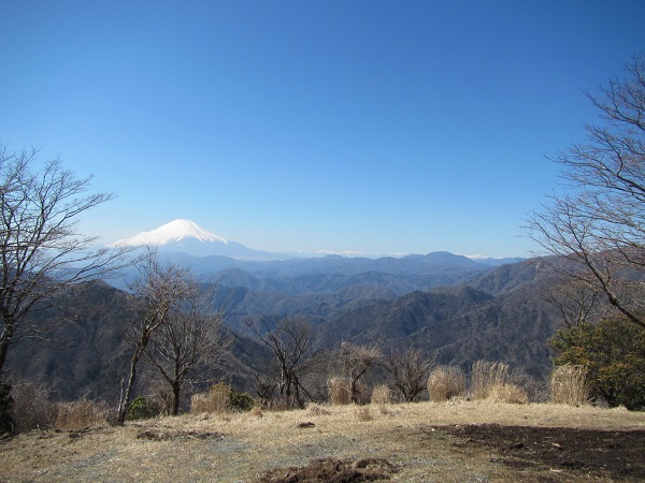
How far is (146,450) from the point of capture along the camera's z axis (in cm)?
623

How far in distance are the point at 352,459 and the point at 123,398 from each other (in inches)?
287

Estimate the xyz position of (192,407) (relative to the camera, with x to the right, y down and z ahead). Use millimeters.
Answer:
(-3827, 4906, 11312)

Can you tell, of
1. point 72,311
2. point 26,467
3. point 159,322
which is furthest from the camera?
point 72,311

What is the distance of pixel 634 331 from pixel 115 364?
63092 mm

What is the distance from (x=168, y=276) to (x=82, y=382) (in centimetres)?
5535

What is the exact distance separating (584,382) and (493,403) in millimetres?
3136

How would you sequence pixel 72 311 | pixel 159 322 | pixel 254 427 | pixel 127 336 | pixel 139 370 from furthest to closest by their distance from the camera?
1. pixel 139 370
2. pixel 127 336
3. pixel 72 311
4. pixel 159 322
5. pixel 254 427

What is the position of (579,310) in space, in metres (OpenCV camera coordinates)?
(16.56, 4.46, 24.62)

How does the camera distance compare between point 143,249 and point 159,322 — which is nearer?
point 159,322

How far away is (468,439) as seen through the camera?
561 cm

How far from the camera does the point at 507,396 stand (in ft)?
33.5

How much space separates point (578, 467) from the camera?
13.5 feet

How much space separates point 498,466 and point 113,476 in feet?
15.5

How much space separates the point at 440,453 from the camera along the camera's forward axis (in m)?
4.91

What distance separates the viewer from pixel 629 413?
7.86 m

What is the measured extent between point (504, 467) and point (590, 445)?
174 centimetres

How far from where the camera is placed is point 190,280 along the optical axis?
15.9 meters

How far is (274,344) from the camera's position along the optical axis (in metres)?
21.8

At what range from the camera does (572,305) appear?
27.5m

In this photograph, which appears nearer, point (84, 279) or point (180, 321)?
point (84, 279)

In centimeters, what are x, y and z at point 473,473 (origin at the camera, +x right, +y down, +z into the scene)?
(156, 240, 395)

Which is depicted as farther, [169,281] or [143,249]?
[143,249]
